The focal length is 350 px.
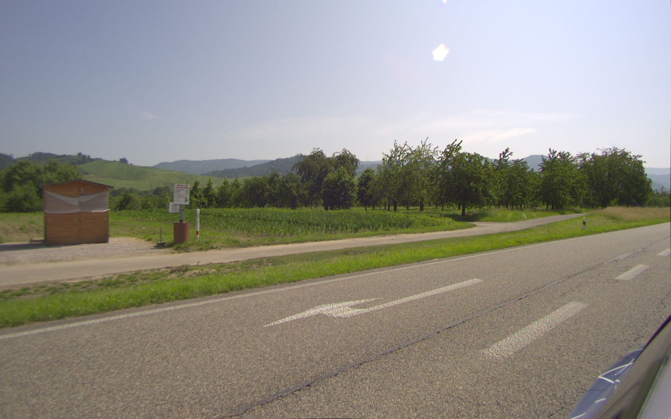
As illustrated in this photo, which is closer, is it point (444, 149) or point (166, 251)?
point (166, 251)

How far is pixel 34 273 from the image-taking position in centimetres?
888

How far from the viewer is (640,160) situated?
57.6 metres

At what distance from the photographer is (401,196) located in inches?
1589

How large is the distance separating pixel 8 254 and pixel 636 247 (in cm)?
2207

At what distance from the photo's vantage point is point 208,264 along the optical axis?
33.6 feet

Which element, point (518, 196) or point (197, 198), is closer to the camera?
point (518, 196)

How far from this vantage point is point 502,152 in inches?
2109

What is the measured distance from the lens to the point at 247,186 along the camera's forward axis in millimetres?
59618

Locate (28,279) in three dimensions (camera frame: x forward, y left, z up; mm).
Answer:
(8242, 7195, -1689)

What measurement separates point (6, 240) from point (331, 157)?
44.6 m

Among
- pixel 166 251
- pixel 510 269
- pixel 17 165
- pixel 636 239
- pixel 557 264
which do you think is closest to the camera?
pixel 510 269

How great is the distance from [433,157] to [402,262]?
42853 millimetres

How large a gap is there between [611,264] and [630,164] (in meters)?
67.2

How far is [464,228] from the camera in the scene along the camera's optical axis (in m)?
26.5

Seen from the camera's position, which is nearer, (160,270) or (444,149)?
(160,270)

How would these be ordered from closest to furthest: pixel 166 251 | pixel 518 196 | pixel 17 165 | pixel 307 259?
pixel 307 259, pixel 166 251, pixel 518 196, pixel 17 165

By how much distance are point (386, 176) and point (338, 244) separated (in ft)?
91.5

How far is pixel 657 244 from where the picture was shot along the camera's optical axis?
1405cm

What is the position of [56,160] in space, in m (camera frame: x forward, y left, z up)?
(49.80, 39.42, 6.23)

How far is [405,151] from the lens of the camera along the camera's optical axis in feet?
143

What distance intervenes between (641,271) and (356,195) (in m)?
47.7

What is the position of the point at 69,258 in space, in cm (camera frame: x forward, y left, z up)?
(1119, 844, -165)
